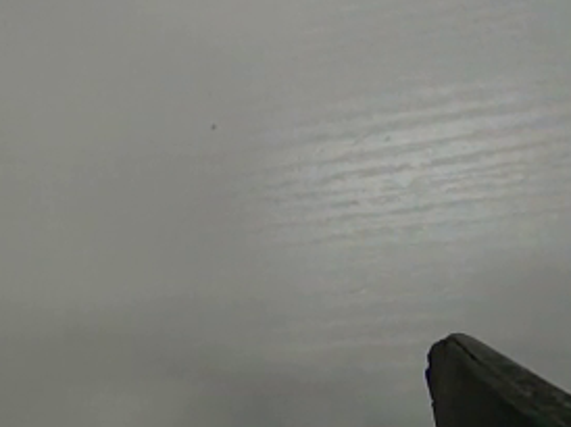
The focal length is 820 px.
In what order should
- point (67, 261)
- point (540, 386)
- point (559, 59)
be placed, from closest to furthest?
point (540, 386) < point (559, 59) < point (67, 261)

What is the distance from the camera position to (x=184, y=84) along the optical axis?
230 mm

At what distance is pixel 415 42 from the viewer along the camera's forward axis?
0.215 metres

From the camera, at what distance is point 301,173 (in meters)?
0.221

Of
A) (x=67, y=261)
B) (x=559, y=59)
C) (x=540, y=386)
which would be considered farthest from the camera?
(x=67, y=261)

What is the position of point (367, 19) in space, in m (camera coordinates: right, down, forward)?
(0.021, -0.051, 0.219)

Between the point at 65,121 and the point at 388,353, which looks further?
the point at 65,121

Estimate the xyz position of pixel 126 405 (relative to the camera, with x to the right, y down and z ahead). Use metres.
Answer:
(-0.046, 0.055, 0.230)

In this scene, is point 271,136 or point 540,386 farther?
point 271,136

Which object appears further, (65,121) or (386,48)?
(65,121)

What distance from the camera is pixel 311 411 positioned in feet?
0.714

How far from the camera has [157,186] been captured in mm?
231

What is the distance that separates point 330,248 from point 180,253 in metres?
0.043

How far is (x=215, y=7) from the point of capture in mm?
229

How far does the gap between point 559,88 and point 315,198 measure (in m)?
0.067

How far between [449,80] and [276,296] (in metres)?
0.072

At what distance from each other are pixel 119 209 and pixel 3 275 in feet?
0.143

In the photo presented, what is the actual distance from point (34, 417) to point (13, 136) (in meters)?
0.085

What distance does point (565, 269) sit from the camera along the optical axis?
0.669ft

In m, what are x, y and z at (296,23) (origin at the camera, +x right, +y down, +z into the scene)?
(0.003, -0.051, 0.223)

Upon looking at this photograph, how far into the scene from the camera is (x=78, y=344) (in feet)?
0.770

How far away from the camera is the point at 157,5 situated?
0.233 metres
